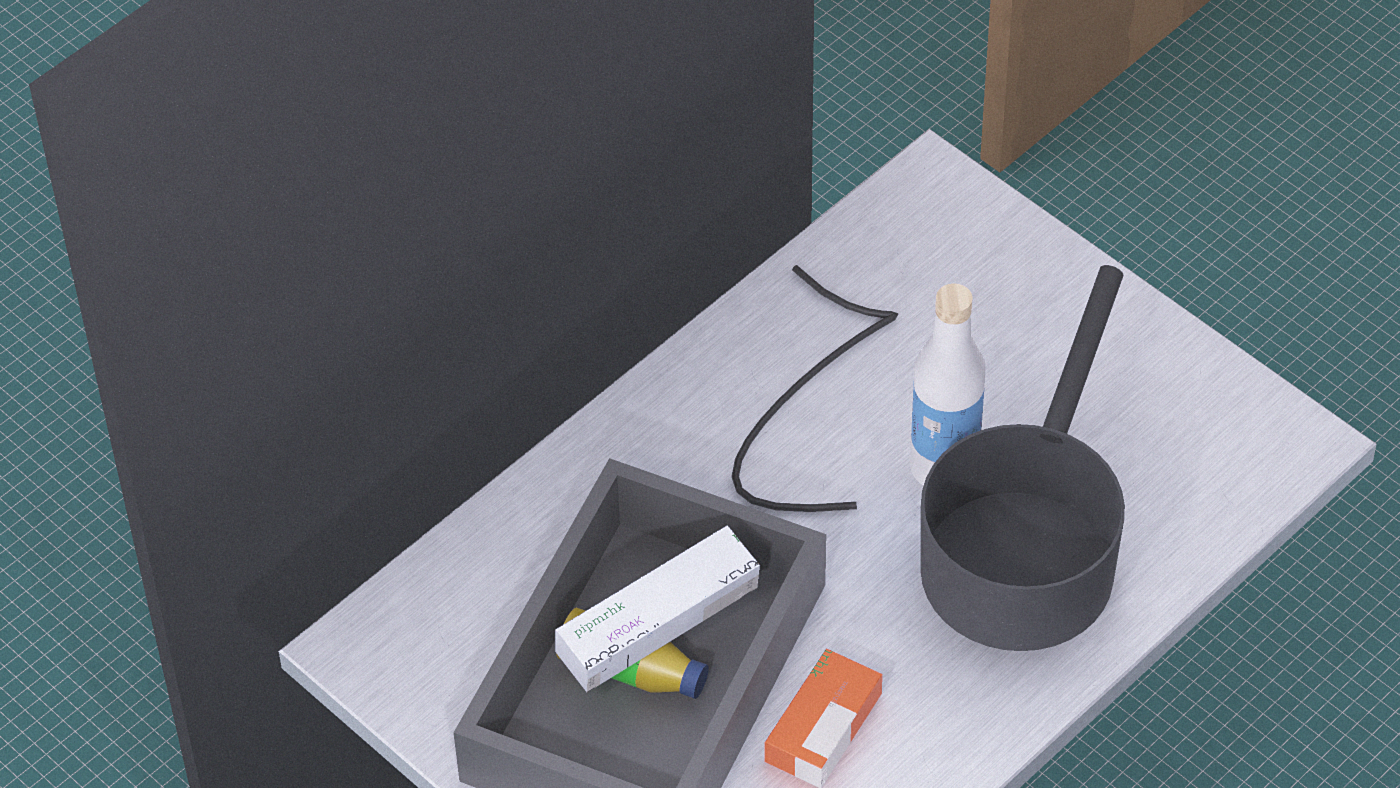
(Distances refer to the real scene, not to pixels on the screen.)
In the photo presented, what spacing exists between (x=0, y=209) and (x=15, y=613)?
1.908 feet

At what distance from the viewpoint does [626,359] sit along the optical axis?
376.4cm

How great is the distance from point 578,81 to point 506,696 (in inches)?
22.66

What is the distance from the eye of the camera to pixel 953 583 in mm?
3200

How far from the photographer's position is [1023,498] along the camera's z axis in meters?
3.33

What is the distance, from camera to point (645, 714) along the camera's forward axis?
126.09 inches

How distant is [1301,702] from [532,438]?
3.059 ft

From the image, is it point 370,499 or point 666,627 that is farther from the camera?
point 370,499

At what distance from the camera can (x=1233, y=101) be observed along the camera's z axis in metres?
4.62

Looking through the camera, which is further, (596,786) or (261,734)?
(261,734)

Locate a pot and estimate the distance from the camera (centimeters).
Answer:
(1026, 517), 331.8 centimeters

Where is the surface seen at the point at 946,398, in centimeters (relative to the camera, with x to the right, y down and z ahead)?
(20.7, 0.4, 323.5)

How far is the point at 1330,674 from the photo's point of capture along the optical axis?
13.510ft

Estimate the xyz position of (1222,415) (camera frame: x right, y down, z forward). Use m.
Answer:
(0.459, 0.019, 3.387)

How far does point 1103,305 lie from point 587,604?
51.2cm

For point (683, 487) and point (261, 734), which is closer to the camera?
point (683, 487)

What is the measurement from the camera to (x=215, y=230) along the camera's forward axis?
3.12 metres

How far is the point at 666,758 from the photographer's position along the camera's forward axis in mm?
3176
